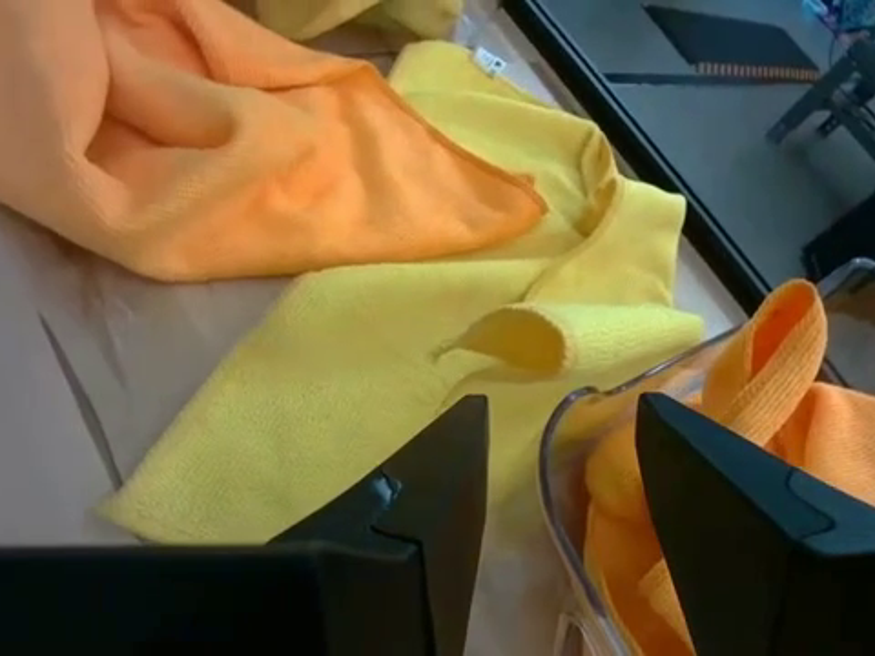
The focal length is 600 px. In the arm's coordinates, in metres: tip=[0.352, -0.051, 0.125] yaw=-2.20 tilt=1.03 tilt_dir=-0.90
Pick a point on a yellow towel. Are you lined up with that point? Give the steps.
Yellow towel: at (538, 317)
Where the gripper would land if it went straight down: (395, 578)
Offset right in the image ≈ 0.010 m
Offset up in the image ≈ 0.052 m
Image right, in the arm's axes = (cos(yaw), sin(yaw)) = (cos(-2.20), sin(-2.20)) = (-0.589, -0.808)
Image up, in the arm's axes = (-sin(yaw), cos(yaw)) = (0.808, -0.589)
Move = offset right × image right + offset up × image up = 0.010 × (-0.589, -0.808) + 0.052 × (0.808, -0.589) = (0.036, -0.039) m
Target = tip + move = (0.352, -0.051) + (0.036, -0.039) = (0.388, -0.090) m
Length of the move = √(0.036² + (-0.039)²) = 0.053 m
Lined up (within 0.02 m)? 0.053 ≥ 0.02, so no
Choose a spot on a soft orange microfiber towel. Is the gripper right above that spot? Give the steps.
Soft orange microfiber towel: at (210, 148)
Where the gripper would land if it went straight down: (395, 578)
Offset right in the image ≈ -0.101 m
Offset up in the image ≈ 0.139 m
Image right, in the arm's axes = (cos(yaw), sin(yaw)) = (cos(-2.20), sin(-2.20)) = (-0.589, -0.808)
Image up, in the arm's axes = (-sin(yaw), cos(yaw)) = (0.808, -0.589)
Move = offset right × image right + offset up × image up = -0.101 × (-0.589, -0.808) + 0.139 × (0.808, -0.589) = (0.172, 0.000) m
Target = tip + move = (0.352, -0.051) + (0.172, 0.000) = (0.524, -0.051) m
Length of the move = √(0.172² + 0.000²) = 0.172 m
Lined up (within 0.02 m)? 0.172 ≥ 0.02, so no
